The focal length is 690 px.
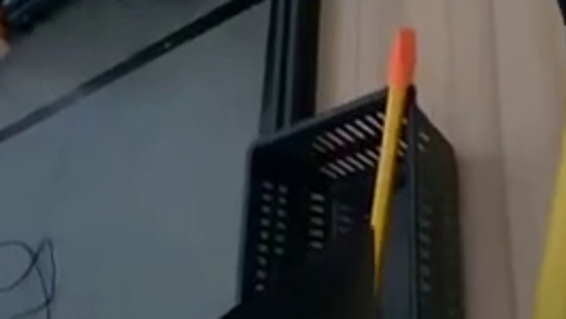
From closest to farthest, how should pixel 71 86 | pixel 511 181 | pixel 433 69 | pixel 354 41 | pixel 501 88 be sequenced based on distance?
1. pixel 511 181
2. pixel 501 88
3. pixel 433 69
4. pixel 354 41
5. pixel 71 86

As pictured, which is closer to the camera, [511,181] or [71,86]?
[511,181]

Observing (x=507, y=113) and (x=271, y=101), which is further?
(x=271, y=101)

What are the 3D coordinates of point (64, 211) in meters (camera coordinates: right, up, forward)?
(-0.748, -0.182, 2.662)

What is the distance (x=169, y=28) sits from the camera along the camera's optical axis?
2.54 metres

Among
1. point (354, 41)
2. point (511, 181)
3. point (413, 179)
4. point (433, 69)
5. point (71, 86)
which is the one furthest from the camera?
point (71, 86)

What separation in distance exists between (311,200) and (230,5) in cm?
197.4

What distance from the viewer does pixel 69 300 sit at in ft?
7.93

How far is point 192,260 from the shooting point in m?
1.99

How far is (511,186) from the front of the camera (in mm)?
308

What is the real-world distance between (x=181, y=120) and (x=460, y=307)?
2.02 metres

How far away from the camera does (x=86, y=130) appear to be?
2755mm

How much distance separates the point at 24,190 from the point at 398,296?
9.268 feet

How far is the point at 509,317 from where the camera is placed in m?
0.29

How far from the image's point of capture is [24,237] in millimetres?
2835

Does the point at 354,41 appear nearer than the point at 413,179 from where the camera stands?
No

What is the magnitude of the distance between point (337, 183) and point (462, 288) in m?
0.10

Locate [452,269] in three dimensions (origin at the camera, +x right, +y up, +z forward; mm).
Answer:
(76, -50, 304)

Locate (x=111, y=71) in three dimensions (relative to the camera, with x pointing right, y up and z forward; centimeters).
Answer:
(-62.0, 33.4, 276.7)

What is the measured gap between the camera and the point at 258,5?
2.17 metres

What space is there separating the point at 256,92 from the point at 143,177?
52.9cm

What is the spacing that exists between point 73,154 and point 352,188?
98.66 inches

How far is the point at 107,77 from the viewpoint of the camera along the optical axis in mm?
2763
